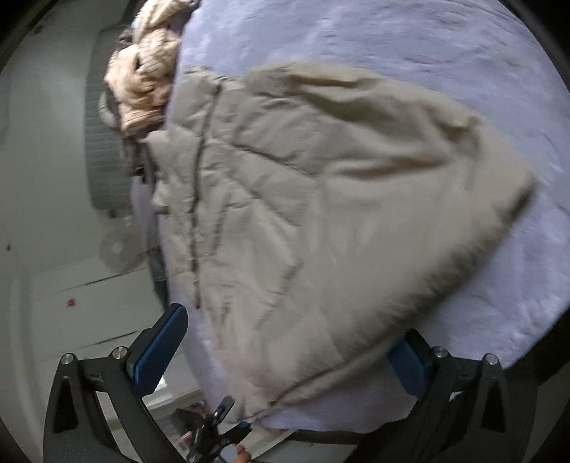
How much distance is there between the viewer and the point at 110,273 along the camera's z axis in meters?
1.600

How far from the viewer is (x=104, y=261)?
1.591m

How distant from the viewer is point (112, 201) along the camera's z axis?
159.6cm

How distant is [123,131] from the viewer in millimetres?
526

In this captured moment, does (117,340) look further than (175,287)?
Yes

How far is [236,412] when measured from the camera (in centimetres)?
31.7

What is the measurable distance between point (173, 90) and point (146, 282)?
72.25 inches

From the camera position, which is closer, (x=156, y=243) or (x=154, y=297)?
(x=156, y=243)

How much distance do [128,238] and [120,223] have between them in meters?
0.171

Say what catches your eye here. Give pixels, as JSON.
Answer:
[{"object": "jacket", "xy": [321, 221]}]

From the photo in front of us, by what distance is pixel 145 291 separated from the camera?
1762mm

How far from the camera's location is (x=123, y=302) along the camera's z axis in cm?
159.2

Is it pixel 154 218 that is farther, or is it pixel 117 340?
pixel 117 340

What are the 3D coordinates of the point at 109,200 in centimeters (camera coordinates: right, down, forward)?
(-162.5, -40.0, 156.5)

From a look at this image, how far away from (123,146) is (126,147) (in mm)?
22

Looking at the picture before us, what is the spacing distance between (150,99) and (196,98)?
43.2 cm

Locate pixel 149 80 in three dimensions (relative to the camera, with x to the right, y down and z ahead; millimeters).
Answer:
(-410, -499, 441)

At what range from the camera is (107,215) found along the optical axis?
166.5 centimetres
